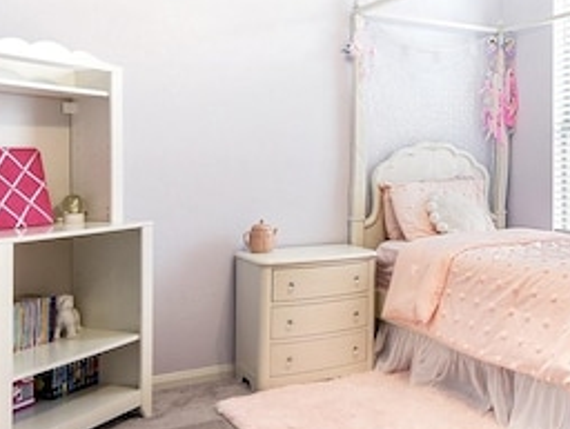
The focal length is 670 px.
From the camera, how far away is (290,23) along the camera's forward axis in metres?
3.64

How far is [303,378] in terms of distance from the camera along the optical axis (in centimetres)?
339

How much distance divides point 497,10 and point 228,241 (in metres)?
2.37

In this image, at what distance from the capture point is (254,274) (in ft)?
11.0

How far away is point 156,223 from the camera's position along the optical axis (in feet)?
11.3

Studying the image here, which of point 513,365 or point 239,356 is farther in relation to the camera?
point 239,356

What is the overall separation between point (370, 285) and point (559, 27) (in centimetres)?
198

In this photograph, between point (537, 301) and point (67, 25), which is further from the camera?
point (67, 25)

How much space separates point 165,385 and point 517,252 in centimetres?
181

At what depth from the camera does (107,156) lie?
3063 mm

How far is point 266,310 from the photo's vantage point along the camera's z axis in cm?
329

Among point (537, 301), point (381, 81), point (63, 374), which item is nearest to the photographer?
point (537, 301)

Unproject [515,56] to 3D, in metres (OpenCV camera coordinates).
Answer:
(1.53, -1.05, 4.17)

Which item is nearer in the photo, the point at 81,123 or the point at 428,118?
the point at 81,123

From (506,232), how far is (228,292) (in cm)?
154

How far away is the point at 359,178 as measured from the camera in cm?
380

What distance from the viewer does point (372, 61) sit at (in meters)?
3.83

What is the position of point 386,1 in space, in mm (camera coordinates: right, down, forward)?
(549, -1151, 3474)

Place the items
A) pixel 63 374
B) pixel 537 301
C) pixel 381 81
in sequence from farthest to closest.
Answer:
pixel 381 81 > pixel 63 374 > pixel 537 301

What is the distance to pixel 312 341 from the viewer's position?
339 cm

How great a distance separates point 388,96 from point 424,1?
70 centimetres

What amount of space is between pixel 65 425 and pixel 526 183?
2878mm

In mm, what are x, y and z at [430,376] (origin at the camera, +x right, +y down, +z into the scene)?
(721, 779, 3259)
